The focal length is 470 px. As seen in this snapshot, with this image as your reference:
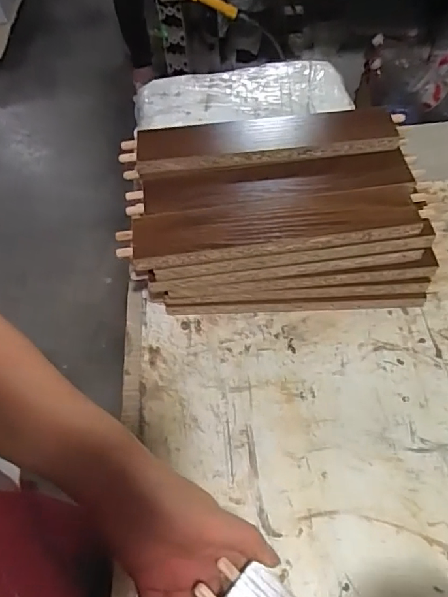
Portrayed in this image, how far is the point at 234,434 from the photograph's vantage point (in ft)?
1.356

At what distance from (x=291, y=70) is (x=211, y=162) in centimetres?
17.3

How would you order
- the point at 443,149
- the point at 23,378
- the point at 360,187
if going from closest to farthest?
1. the point at 23,378
2. the point at 360,187
3. the point at 443,149

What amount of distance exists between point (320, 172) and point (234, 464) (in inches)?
11.06

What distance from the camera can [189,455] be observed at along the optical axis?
0.406 metres

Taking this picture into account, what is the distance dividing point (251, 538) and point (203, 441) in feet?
0.376

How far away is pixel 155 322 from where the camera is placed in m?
0.485

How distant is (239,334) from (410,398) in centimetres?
16.7

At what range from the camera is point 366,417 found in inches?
16.32

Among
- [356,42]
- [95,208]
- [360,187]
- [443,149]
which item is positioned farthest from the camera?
[95,208]

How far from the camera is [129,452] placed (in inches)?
12.24

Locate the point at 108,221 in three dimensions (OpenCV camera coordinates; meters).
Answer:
(-0.525, -0.351, 2.146)

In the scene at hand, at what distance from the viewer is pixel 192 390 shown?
0.440m

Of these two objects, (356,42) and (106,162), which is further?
(106,162)

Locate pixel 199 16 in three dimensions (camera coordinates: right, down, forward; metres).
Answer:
(-0.063, -0.732, 1.227)

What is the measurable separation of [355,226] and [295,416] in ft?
0.579

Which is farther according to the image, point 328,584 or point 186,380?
point 186,380

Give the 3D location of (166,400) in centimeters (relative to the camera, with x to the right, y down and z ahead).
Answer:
(-5.3, 9.3, 43.5)

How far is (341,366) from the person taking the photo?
444mm

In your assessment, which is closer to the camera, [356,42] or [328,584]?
[328,584]

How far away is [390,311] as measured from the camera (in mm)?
473

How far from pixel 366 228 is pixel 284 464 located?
8.48 inches

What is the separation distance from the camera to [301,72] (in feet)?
1.761
